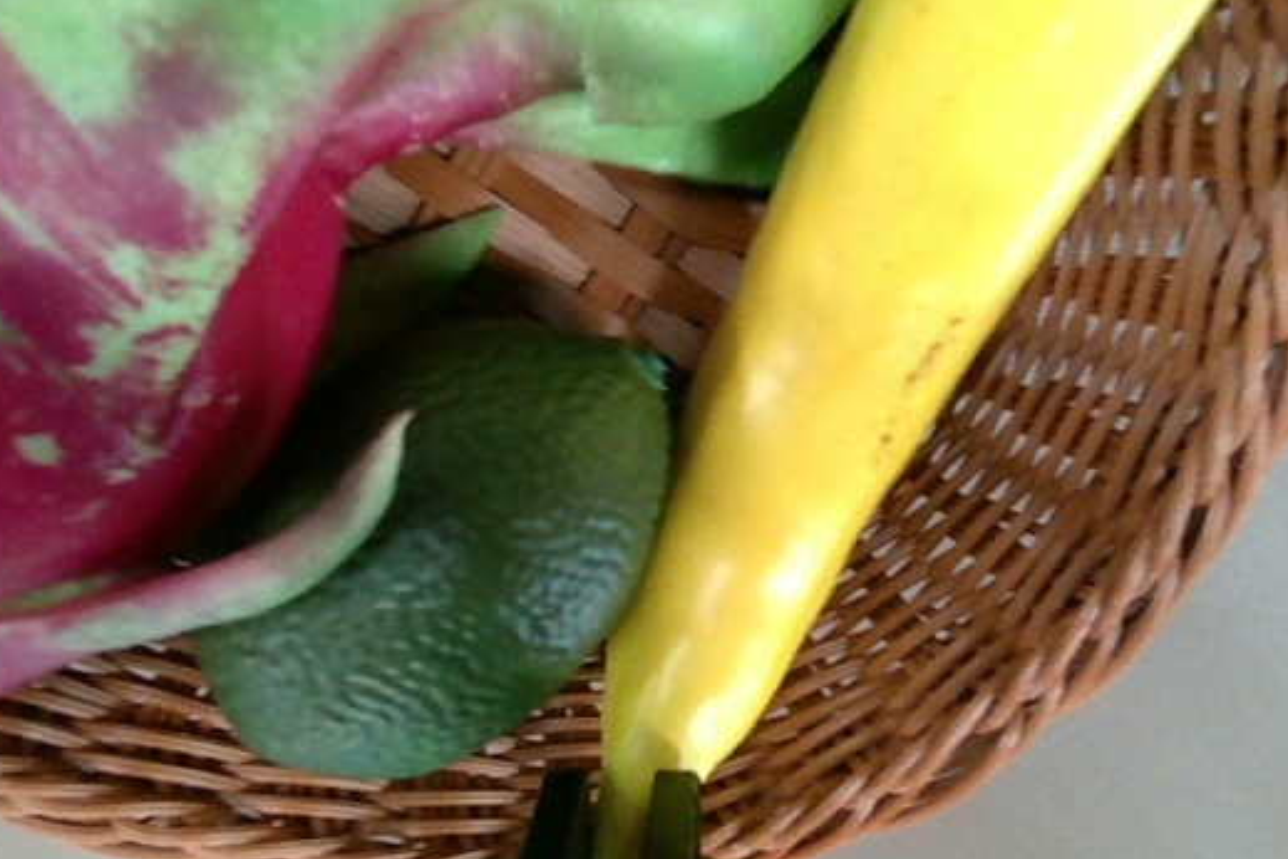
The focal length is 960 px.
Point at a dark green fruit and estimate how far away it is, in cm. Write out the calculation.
Location: (497, 569)
Edges: (346, 774), (537, 326)
Span in the image = sqrt((537 - 346)^2 + (774 - 326)^2) = 487 px
True span: about 7.5 cm
Depth = focal length * true span / span in the image = 960 * 7.5 / 487 = 14.8 cm
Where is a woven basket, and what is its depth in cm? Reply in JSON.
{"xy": [1100, 455], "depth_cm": 15.9}
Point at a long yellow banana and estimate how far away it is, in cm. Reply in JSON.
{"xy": [1028, 8], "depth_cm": 10.2}
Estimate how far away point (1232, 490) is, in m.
0.145
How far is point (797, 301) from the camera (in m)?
0.129
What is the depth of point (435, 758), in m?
0.150
